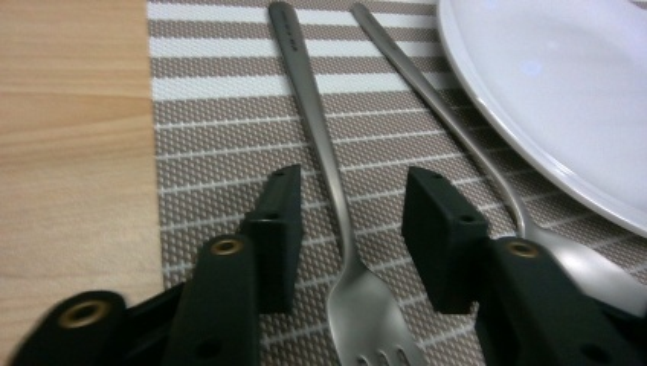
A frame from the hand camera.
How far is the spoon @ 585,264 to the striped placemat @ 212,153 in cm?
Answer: About 13cm.
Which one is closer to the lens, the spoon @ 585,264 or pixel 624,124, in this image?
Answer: The spoon @ 585,264.
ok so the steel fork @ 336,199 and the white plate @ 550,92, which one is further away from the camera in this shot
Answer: The white plate.
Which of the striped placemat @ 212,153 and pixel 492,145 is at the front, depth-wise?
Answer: The striped placemat @ 212,153.
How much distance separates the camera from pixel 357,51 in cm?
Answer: About 16cm.
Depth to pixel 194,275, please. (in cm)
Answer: About 6cm.
